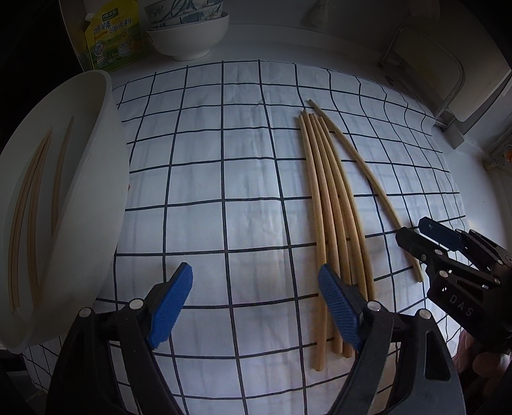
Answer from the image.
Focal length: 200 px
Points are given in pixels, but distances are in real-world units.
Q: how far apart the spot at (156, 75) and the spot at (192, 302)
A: 0.273 m.
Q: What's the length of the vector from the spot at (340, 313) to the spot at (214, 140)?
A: 0.168 m.
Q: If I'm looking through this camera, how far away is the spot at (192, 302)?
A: 0.122 m.
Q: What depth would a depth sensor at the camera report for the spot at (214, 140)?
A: 0.171 m.
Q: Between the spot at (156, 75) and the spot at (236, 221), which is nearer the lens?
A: The spot at (236, 221).
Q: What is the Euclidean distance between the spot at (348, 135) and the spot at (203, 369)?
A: 0.260 m.
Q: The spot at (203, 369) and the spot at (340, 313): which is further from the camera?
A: The spot at (203, 369).
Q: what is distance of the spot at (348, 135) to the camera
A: 0.191 m.
